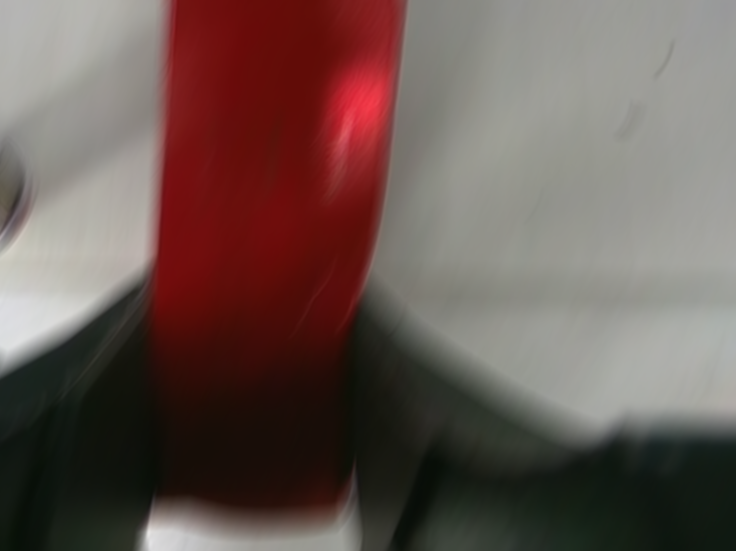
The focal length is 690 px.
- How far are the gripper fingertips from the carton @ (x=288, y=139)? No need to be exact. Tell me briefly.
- 2 in from the fingertips.
